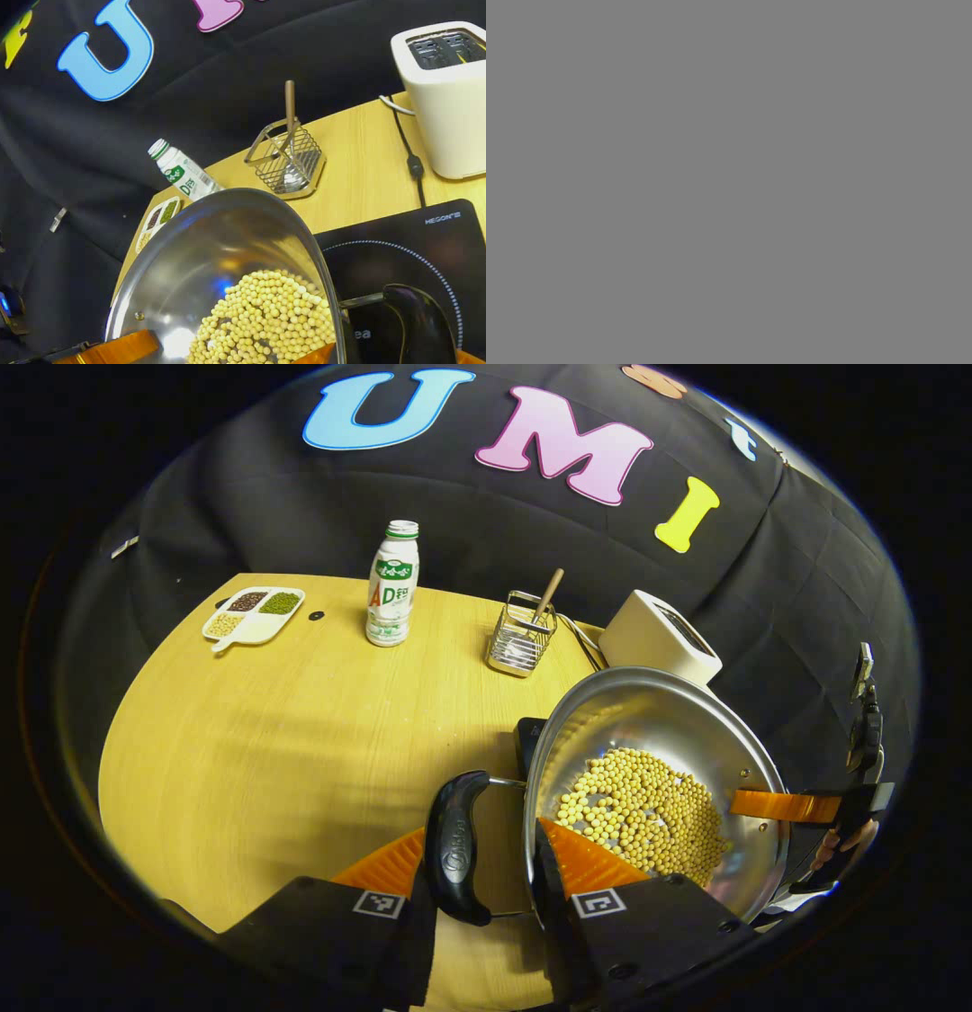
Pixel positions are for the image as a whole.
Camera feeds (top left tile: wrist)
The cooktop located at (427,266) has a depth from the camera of 210 millimetres.
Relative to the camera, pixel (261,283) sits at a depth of 244 millimetres.
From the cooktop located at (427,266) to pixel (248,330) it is 171 millimetres.
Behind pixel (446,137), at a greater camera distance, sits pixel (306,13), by 329 millimetres.
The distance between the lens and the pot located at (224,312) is 253 millimetres.
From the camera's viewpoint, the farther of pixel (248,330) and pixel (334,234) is pixel (334,234).
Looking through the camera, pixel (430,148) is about 298 millimetres away.
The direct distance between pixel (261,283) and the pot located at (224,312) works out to 51 millimetres.
